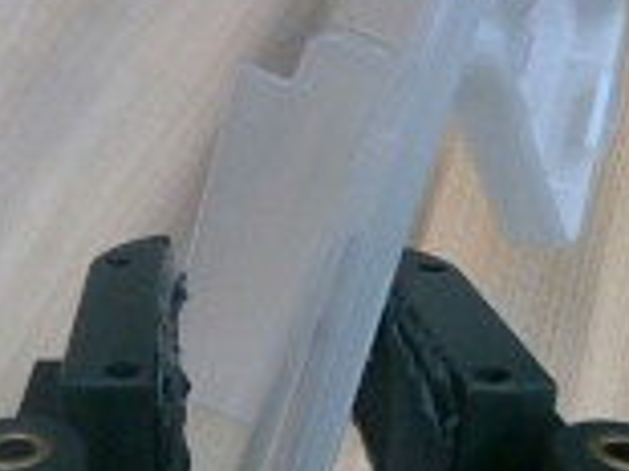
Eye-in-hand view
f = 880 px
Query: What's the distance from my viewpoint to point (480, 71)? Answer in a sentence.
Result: Its depth is about 115 mm.
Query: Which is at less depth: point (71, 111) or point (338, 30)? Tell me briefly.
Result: Looks like point (71, 111).
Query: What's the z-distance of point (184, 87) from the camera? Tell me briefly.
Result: Roughly 227 mm.
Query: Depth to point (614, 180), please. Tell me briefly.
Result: Estimated at 246 mm.
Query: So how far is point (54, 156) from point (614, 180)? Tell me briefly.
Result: Close to 145 mm.
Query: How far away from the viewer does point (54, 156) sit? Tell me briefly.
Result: 206 mm or so.
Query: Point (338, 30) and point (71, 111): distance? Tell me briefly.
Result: Around 79 mm, point to point.
